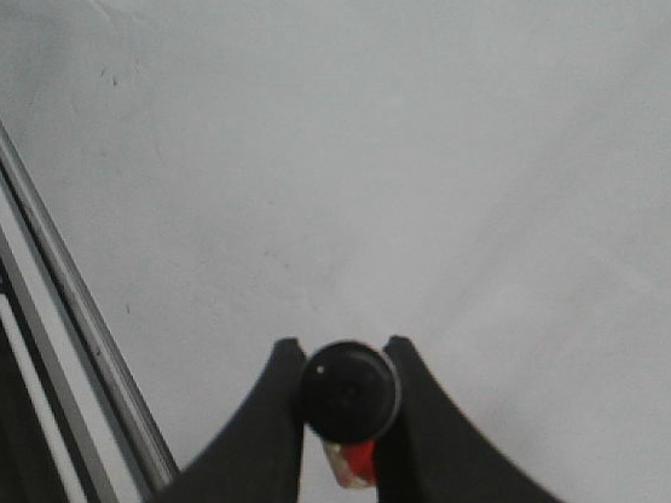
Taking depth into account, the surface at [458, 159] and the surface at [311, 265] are 8.2 centimetres apart.
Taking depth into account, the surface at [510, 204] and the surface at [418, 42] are 7.5 centimetres apart.
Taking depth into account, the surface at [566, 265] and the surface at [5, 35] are 50.2 centimetres apart.
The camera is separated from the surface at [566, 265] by 18.7 centimetres.
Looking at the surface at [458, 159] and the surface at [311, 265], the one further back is the surface at [311, 265].
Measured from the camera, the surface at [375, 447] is 10.9 centimetres away.
